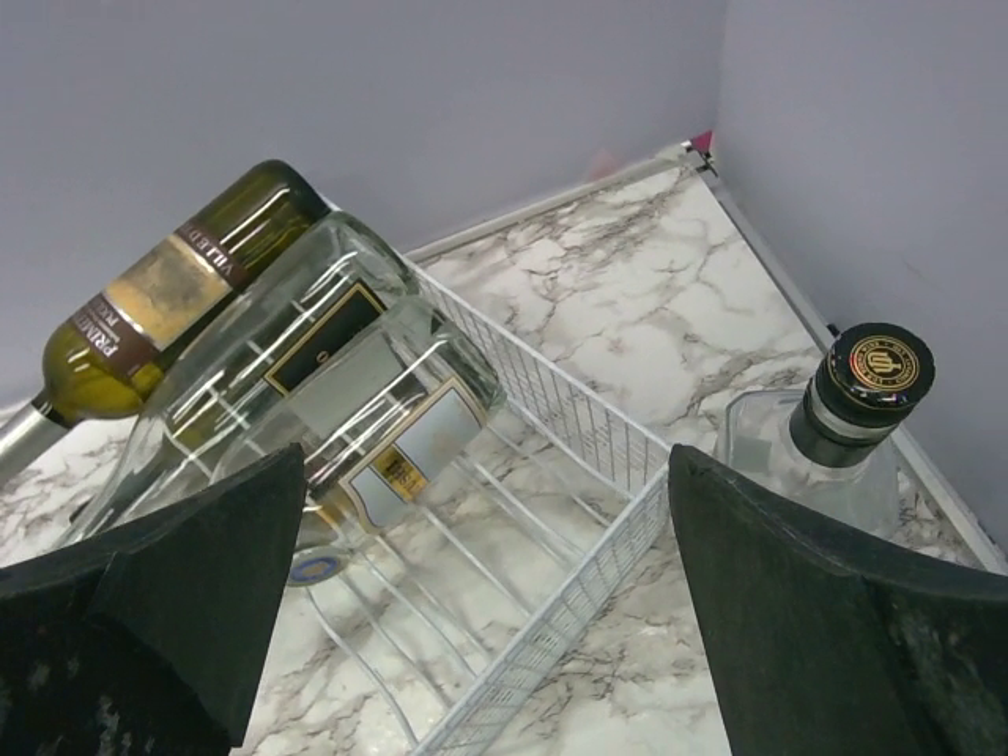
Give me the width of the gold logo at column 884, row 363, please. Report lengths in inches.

0.7 in

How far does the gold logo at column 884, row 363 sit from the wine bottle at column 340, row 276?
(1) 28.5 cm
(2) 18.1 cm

(1) 28.5 cm

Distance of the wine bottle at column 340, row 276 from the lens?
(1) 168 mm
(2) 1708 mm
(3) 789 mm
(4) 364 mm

(4) 364 mm

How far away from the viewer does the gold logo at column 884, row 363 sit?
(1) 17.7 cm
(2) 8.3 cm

(1) 17.7 cm

